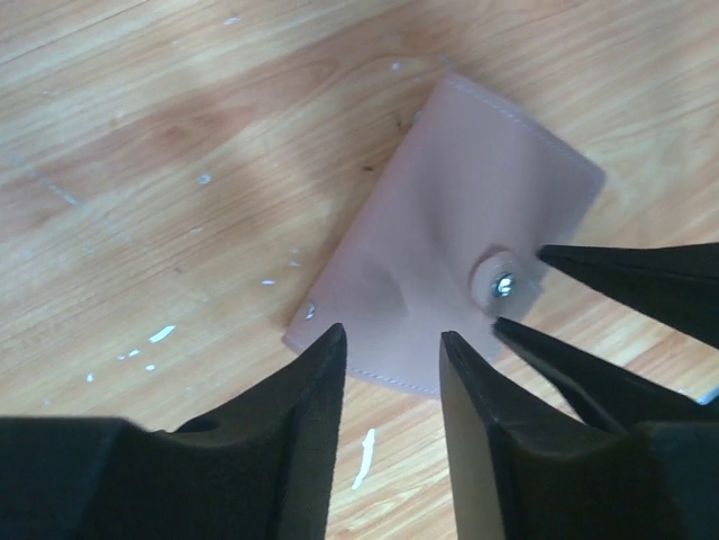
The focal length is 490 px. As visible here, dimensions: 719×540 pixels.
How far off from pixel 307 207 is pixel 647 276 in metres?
0.107

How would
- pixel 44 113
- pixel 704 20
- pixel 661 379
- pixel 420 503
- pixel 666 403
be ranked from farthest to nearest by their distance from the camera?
pixel 661 379 > pixel 420 503 > pixel 704 20 > pixel 44 113 > pixel 666 403

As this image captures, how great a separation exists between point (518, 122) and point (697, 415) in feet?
0.334

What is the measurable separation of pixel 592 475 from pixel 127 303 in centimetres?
15.0

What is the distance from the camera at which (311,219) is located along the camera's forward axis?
166mm

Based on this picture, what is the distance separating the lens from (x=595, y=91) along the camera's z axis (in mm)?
180

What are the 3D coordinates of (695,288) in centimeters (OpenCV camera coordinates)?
(8.9, 0.5, 12.1)

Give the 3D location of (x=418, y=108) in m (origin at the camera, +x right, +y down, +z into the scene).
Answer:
(0.020, -0.054, 0.162)

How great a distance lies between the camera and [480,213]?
165mm

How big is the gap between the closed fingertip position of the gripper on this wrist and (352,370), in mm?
39

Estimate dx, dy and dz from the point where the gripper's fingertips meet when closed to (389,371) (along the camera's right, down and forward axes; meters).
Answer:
(0.001, 0.019, 0.035)

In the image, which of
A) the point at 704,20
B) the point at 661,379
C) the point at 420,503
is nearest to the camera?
the point at 704,20

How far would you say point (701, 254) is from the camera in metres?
0.122

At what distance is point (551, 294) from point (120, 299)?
171 millimetres

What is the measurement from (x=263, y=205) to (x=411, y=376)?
0.084m

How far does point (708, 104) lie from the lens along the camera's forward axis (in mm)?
200

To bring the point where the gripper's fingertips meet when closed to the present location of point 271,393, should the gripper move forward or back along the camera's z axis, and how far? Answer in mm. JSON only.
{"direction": "back", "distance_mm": 56}

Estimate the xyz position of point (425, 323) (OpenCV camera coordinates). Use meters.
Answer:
(0.024, 0.020, 0.177)

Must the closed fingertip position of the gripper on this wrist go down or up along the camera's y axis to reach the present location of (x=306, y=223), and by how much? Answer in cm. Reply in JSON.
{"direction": "up", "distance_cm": 3.6}

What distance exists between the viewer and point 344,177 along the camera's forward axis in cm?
16.3

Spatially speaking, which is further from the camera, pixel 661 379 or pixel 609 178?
pixel 661 379

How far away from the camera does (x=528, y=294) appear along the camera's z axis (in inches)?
7.05

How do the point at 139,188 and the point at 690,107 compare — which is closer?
the point at 139,188

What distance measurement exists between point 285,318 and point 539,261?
0.096m

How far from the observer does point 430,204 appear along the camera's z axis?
0.536ft

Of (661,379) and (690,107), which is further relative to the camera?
(661,379)

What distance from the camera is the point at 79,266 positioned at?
0.490ft
